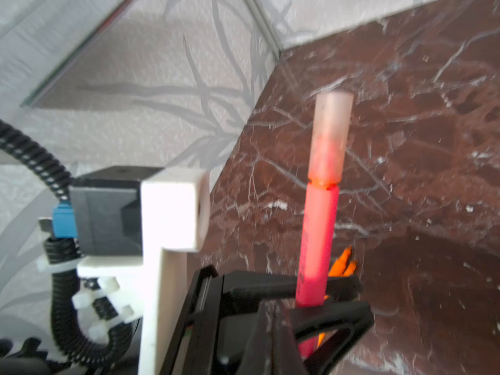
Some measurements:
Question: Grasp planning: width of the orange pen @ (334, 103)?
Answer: Around 14mm

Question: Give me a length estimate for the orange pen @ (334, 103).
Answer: Around 99mm

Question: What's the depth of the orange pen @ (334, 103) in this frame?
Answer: Around 88mm

